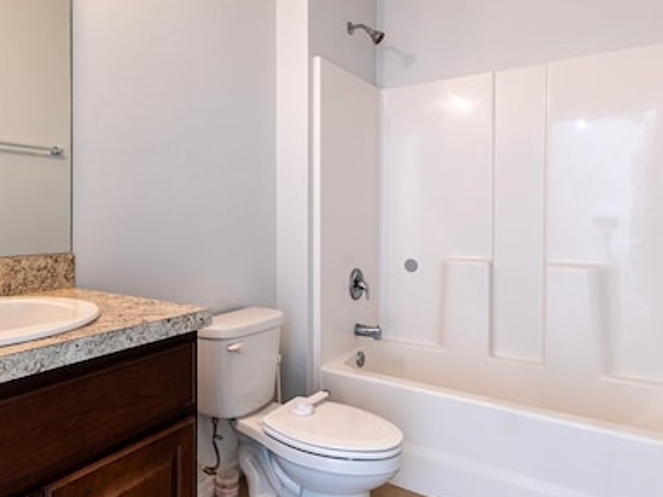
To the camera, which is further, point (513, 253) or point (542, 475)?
point (513, 253)

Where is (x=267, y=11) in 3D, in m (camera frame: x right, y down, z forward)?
(-0.29, -1.06, 2.08)

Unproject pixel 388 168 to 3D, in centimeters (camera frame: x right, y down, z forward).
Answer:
(29, -45, 274)

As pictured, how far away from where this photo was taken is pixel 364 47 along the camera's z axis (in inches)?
102

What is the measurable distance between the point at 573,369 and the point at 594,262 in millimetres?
485

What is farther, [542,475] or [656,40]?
[656,40]

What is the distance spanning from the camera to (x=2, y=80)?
1113 millimetres

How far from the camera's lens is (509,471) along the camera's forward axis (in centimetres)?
194

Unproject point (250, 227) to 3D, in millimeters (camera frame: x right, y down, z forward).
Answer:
(-357, -91, 2024)

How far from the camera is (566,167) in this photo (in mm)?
2392

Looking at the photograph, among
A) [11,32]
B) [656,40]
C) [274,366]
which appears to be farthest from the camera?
[656,40]

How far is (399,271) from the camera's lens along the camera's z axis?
2.72 m

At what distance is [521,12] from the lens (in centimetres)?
244

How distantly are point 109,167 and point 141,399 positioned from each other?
799mm

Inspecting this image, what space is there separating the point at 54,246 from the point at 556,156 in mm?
2171

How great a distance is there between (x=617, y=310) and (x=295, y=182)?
4.90 feet

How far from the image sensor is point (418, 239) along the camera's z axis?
2678 millimetres

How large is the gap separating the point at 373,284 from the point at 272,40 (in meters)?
1.35

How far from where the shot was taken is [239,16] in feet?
6.29

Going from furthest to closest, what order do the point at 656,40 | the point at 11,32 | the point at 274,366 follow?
the point at 656,40 > the point at 274,366 > the point at 11,32

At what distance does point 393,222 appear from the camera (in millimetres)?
2730

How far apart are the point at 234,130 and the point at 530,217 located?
1457 mm
